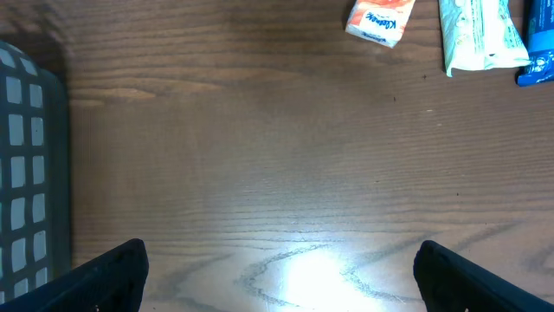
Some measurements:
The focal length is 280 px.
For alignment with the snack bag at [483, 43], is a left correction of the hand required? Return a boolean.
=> false
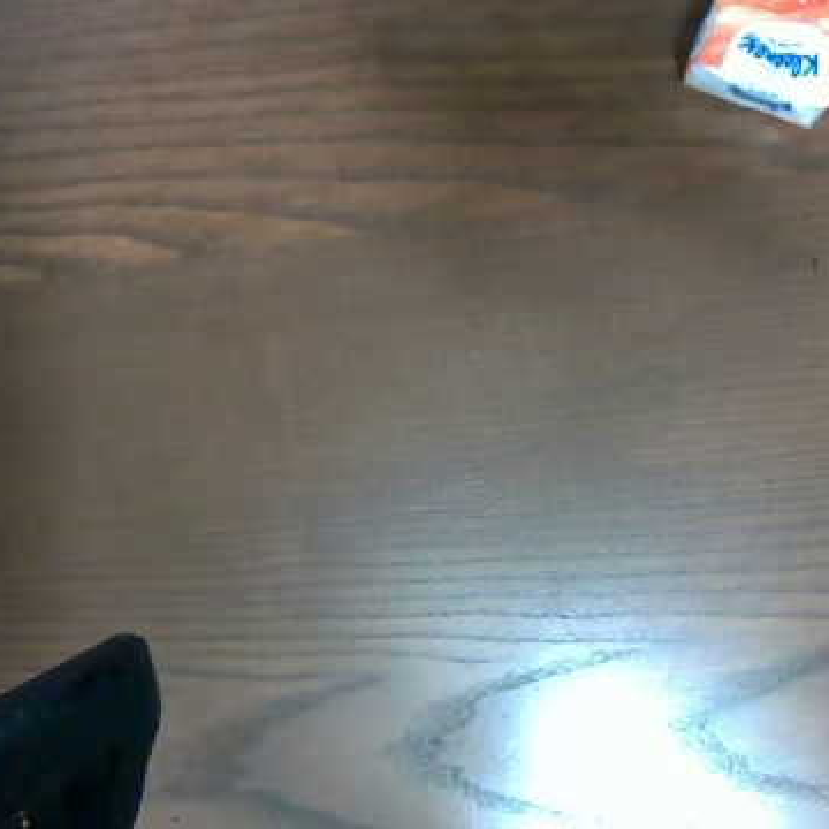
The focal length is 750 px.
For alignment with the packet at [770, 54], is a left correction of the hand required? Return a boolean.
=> false
